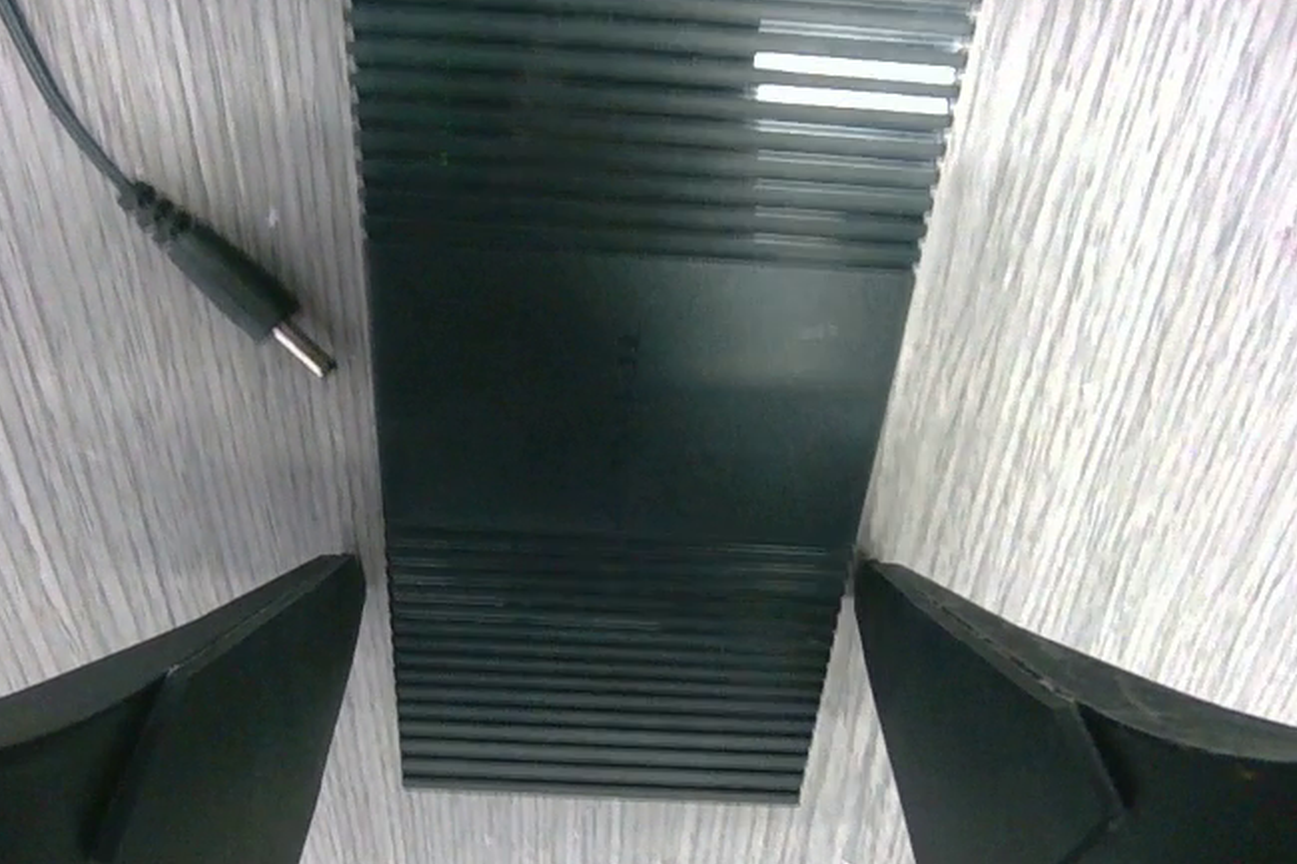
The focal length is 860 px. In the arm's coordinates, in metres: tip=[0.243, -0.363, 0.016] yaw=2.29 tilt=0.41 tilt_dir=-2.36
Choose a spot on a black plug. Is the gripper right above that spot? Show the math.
Black plug: at (244, 290)
Spot straight below the gripper: (604, 572)
Gap right in the picture ≈ -0.052 m
Gap up in the picture ≈ 0.050 m
Picture right, in the arm's axes = (cos(yaw), sin(yaw)) = (cos(2.29), sin(2.29)) = (-0.659, 0.752)
Picture up, in the arm's axes = (-sin(yaw), cos(yaw)) = (-0.752, -0.659)
Move = gap right * picture right + gap up * picture up = -0.052 * (-0.659, 0.752) + 0.050 * (-0.752, -0.659) = (-0.003, -0.072) m
Target = tip + move = (0.243, -0.363) + (-0.003, -0.072) = (0.240, -0.435) m
Length of the move = sqrt((-0.003)^2 + (-0.072)^2) = 0.072 m
Lined up (within 0.02 m)? 0.072 >= 0.02, so no
